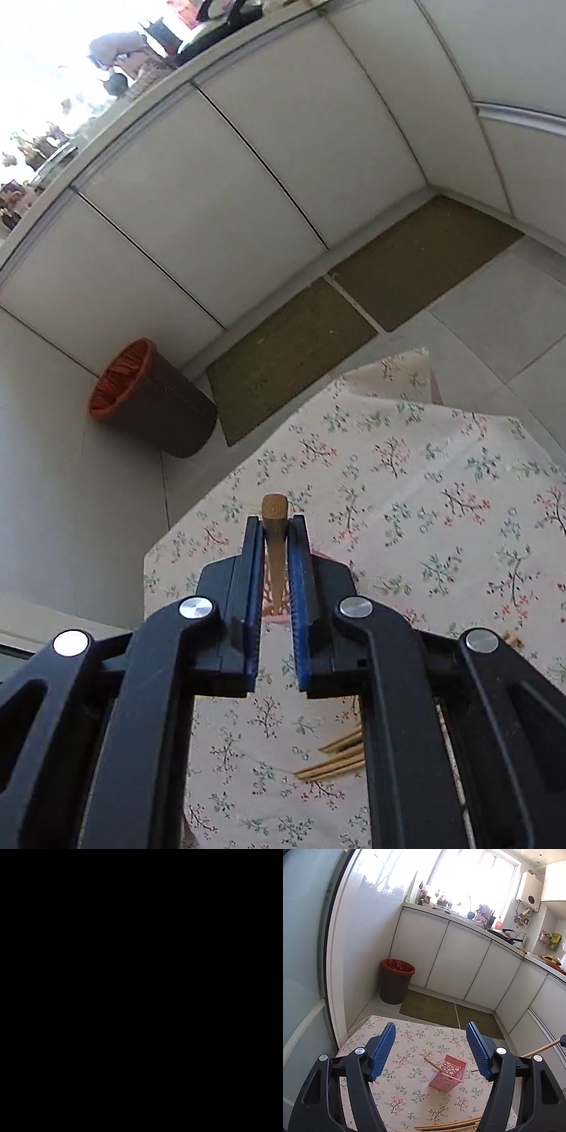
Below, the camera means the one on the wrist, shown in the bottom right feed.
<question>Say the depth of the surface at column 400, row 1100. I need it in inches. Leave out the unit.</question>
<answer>10.8</answer>
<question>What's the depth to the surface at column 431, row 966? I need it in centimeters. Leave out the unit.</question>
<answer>117.4</answer>
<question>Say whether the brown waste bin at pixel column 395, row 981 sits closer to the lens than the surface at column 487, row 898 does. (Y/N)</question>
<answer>Y</answer>
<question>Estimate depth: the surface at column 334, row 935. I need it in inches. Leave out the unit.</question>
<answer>8.5</answer>
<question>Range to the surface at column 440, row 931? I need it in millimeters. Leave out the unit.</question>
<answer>1022</answer>
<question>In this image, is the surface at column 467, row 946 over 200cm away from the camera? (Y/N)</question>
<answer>N</answer>
